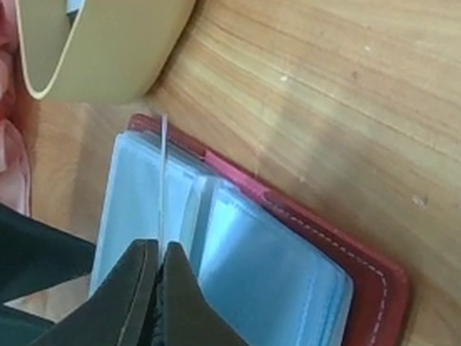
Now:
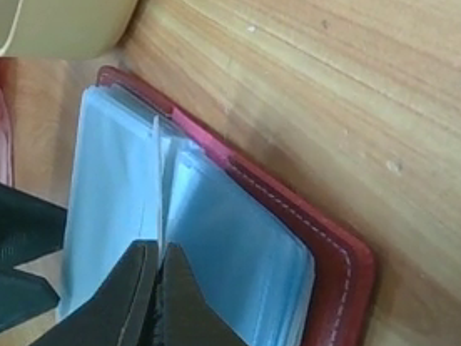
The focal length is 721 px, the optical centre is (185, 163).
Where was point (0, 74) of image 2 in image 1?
[20, 118]
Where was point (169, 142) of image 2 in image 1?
[205, 181]
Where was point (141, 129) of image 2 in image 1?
[176, 169]
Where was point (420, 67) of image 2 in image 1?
[444, 113]
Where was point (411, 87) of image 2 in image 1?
[436, 131]
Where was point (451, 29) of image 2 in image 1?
out of view
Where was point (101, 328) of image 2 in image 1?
on the gripper
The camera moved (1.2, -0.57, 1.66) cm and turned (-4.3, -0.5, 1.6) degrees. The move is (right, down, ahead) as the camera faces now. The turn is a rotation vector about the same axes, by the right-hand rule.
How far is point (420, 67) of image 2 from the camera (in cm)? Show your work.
Match in image 1: (444, 113)
Lens distortion: small
With the camera's turn undone = (444, 113) rotated by (4.3, 0.5, -1.6) degrees = (451, 51)
Shift in x = 451 - 420 = 31 px
Pixels from centre = 451 - 185 = 266 px
Depth = (focal length * move right - pixels from centre * move ahead) / shift = (721 * 1.2 - 266 * 1.66) / 31 = (865.2 - 441.56) / 31 = 423.64 / 31 = 13.7 cm
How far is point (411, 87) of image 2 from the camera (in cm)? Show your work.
Match in image 1: (436, 131)
Lens distortion: small
With the camera's turn undone = (436, 131) rotated by (4.3, 0.5, -1.6) degrees = (443, 69)
Shift in x = 443 - 411 = 32 px
Pixels from centre = 443 - 185 = 258 px
Depth = (focal length * move right - pixels from centre * move ahead) / shift = (721 * 1.2 - 258 * 1.66) / 32 = (865.2 - 428.28) / 32 = 436.92 / 32 = 13.7 cm
